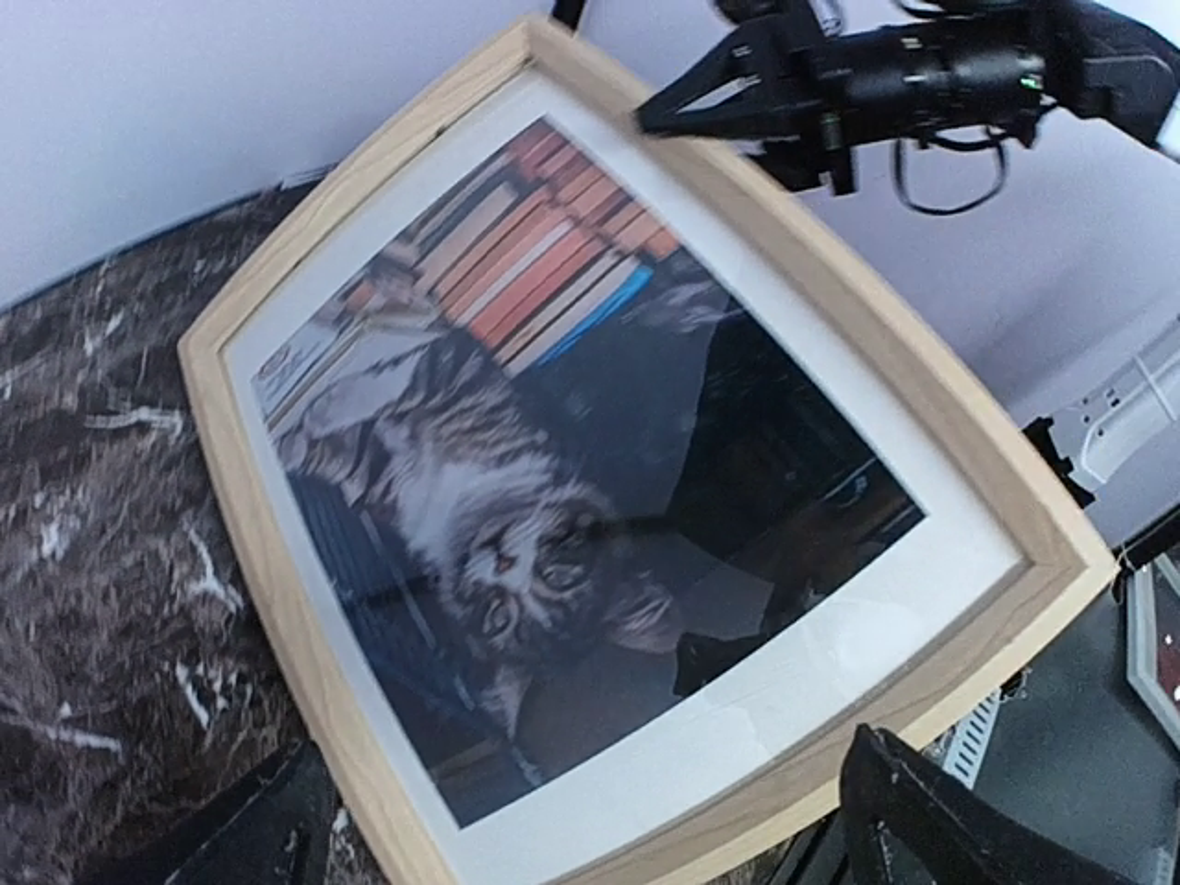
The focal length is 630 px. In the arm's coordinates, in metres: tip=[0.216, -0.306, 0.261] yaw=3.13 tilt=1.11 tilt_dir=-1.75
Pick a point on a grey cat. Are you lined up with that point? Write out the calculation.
Grey cat: at (424, 437)
Going straight down, the gripper lands at: (442, 831)
Offset right in the picture ≈ -0.032 m
Offset up in the picture ≈ 0.177 m
Picture right, in the arm's axes = (cos(yaw), sin(yaw)) = (cos(3.13), sin(3.13)) = (-1.000, 0.012)
Picture up, in the arm's axes = (-sin(yaw), cos(yaw)) = (-0.012, -1.000)
Move = offset right * picture right + offset up * picture up = -0.032 * (-1.000, 0.012) + 0.177 * (-0.012, -1.000) = (0.030, -0.177) m
New position = tip + move = (0.216, -0.306) + (0.030, -0.177) = (0.246, -0.483) m
Distance to move = sqrt(0.030^2 + (-0.177)^2) = 0.180 m
Lined up (within 0.02 m)? 0.180 >= 0.02, so no
